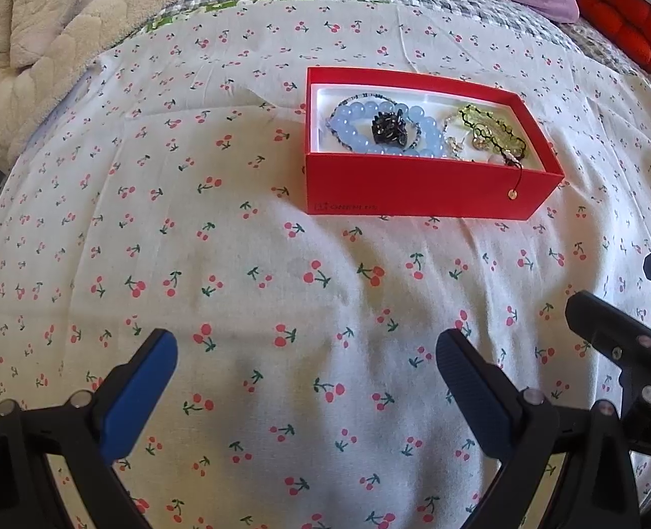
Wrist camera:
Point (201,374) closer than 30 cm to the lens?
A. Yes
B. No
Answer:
A
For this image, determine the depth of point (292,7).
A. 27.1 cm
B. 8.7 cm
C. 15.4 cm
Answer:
A
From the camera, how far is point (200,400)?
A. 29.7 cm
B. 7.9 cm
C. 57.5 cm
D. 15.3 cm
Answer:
D
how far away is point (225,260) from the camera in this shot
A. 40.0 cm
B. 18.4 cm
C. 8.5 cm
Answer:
B
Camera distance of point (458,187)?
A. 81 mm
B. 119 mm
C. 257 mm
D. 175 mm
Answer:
D
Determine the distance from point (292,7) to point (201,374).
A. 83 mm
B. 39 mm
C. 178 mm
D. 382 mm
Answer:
D
